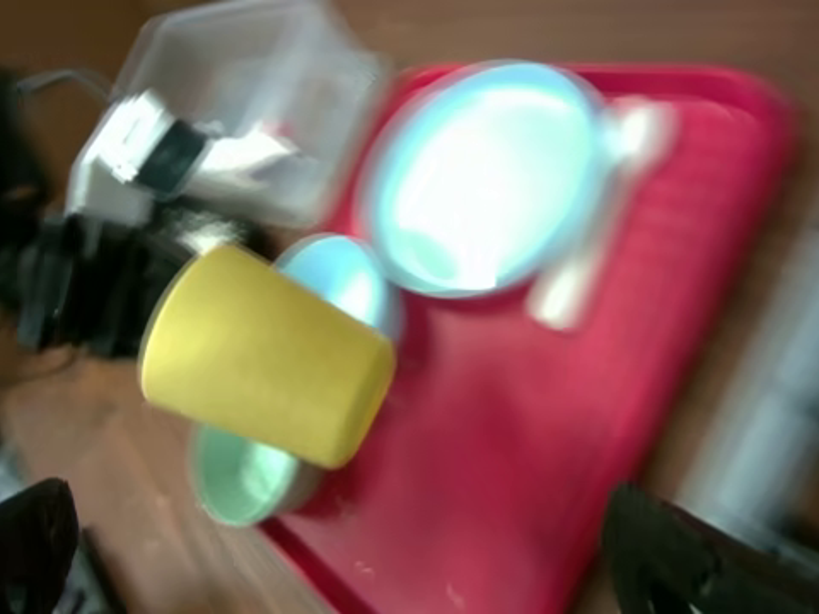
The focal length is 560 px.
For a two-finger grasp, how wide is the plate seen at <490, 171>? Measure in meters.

Just about 0.187 m.

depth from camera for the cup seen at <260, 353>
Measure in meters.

0.209 m, roughly.

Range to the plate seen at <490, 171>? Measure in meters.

The depth is 0.410 m.

